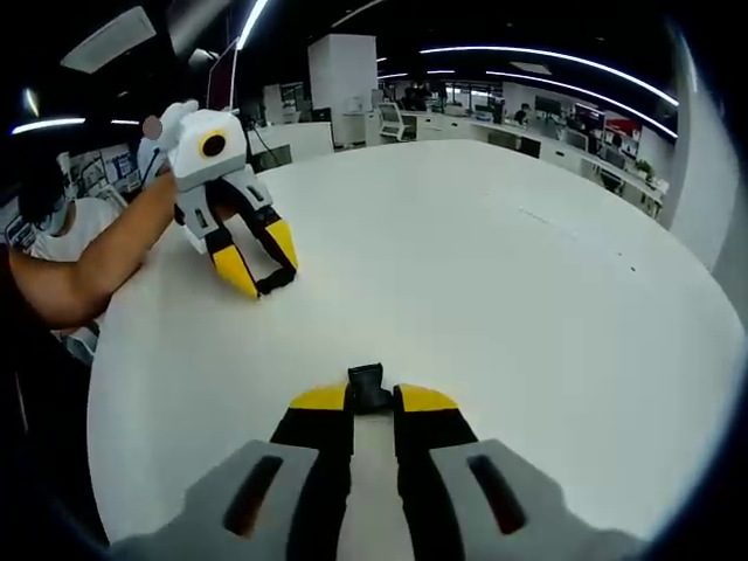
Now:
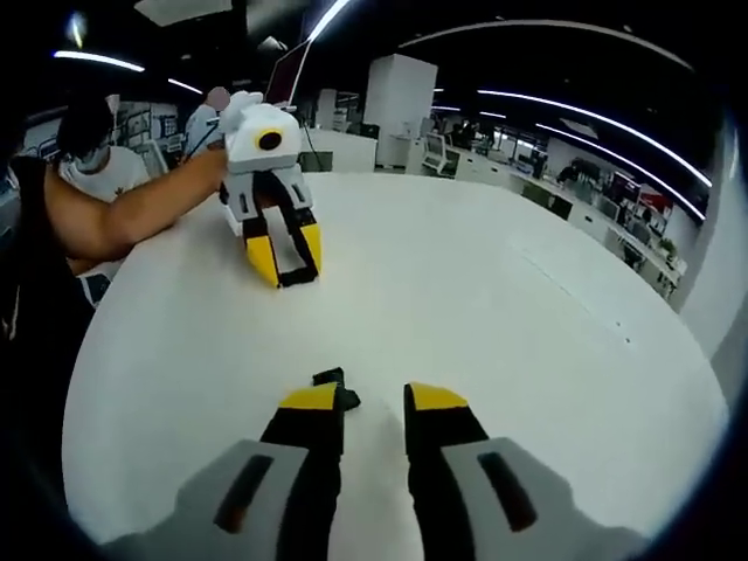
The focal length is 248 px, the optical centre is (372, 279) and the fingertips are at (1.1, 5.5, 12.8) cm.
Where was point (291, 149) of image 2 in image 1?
[237, 148]
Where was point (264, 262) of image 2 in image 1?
[237, 273]
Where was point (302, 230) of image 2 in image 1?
[268, 230]
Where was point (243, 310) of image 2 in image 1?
[226, 328]
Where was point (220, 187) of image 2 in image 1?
[174, 209]
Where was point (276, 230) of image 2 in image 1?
[242, 238]
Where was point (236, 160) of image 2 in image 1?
[184, 175]
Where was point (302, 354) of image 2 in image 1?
[294, 359]
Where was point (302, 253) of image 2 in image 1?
[273, 254]
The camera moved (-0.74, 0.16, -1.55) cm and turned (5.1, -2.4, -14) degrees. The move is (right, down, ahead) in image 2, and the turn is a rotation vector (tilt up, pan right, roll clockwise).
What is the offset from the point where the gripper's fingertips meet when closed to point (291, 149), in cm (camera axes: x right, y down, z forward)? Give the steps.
Same point in image 1: (237, 148)
Lens distortion: too large to triangulate
Estimated depth ~ 21.1 cm
Right of the camera ~ -8.0 cm
Down from the camera ~ -12.9 cm
Offset = (right, down, depth) - fingertips = (-8.0, -12.9, 21.1) - (1.1, 5.5, 12.8) = (-9.1, -18.4, 8.3) cm
Is that point where the fingertips would close? no
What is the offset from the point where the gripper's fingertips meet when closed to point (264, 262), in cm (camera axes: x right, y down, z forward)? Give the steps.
Same point in image 1: (237, 273)
Lens distortion: too large to triangulate
Estimated depth ~ 20.2 cm
Right of the camera ~ -9.4 cm
Down from the camera ~ -1.5 cm
Offset = (right, down, depth) - fingertips = (-9.4, -1.5, 20.2) - (1.1, 5.5, 12.8) = (-10.5, -7.0, 7.4) cm
Is that point where the fingertips would close? no
